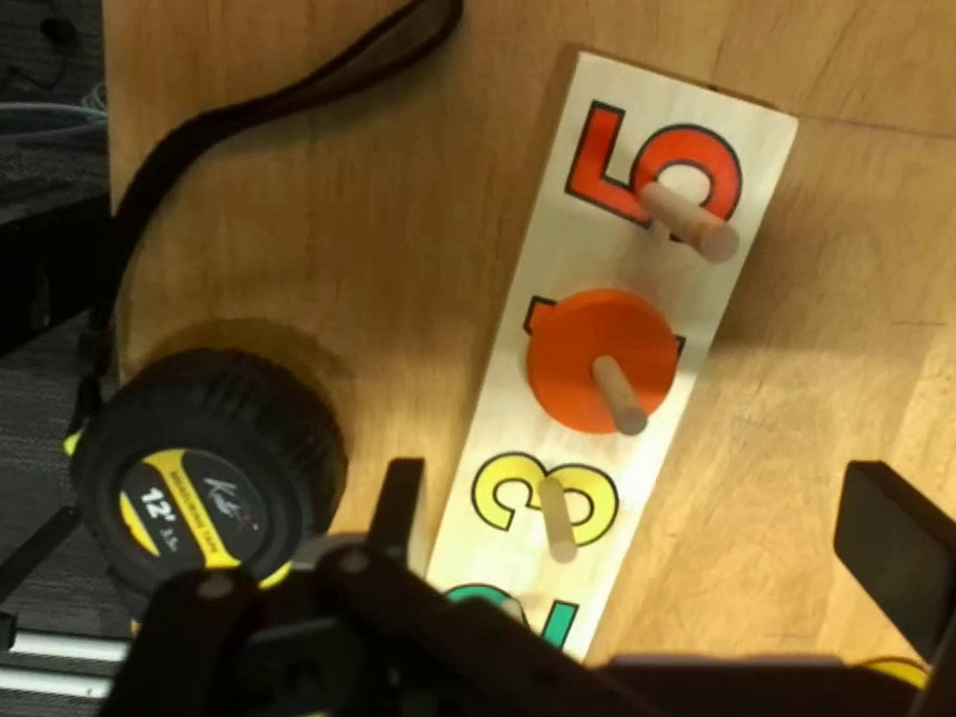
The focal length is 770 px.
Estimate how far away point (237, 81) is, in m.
0.19
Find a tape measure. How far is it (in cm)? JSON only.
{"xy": [214, 469], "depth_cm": 18.4}
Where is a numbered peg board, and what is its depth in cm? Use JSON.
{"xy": [624, 267], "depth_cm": 20.0}
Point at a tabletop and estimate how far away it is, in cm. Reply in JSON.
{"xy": [867, 347], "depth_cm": 21.3}
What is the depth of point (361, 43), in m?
0.18
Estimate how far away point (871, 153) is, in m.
0.19
